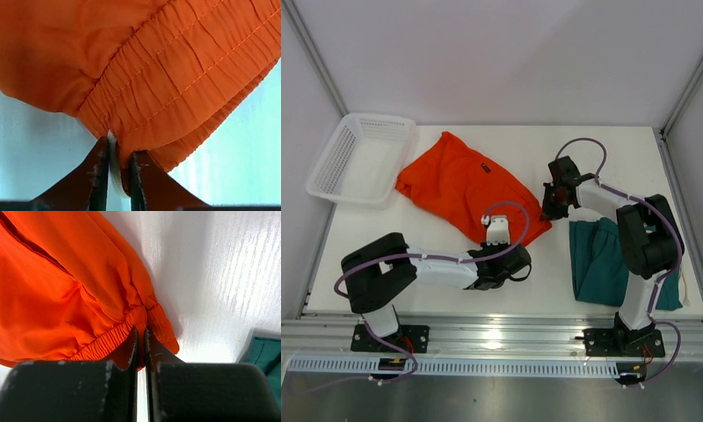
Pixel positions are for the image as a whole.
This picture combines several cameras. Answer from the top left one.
the gathered elastic waistband seen at (238, 9) left or right of hand	right
remaining stroke from the gripper tips to the gathered elastic waistband seen at (238, 9)	43 mm
